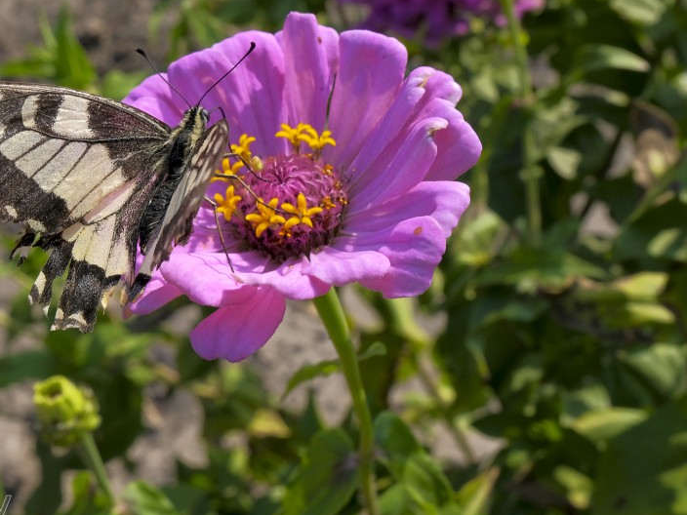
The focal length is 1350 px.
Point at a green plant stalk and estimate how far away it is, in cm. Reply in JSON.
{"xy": [526, 95], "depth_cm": 25.5}
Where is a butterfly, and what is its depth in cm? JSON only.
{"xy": [73, 179], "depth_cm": 20.7}
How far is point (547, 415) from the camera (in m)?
0.271
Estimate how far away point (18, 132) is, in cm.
20.5
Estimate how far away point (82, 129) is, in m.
0.208
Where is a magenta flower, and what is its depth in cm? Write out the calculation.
Position in the image: (312, 178)
Edges: (192, 344), (406, 58)
Apparent size = √((406 - 192)² + (344 - 58)²) = 357 px
Real size ≈ 5.4 cm
Distance from the camera = focal length · real size / apparent size = 1350 · 5.4 / 357 = 20.4 cm
